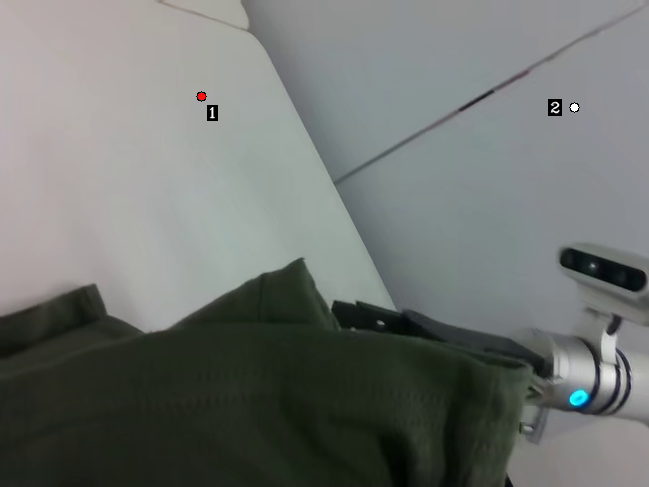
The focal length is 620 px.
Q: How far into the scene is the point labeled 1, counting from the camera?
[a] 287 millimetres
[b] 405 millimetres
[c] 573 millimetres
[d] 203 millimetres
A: c
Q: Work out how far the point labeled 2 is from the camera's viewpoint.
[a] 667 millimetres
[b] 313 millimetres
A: a
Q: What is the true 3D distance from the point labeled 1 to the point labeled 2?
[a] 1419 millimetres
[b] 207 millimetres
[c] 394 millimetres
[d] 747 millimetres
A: c
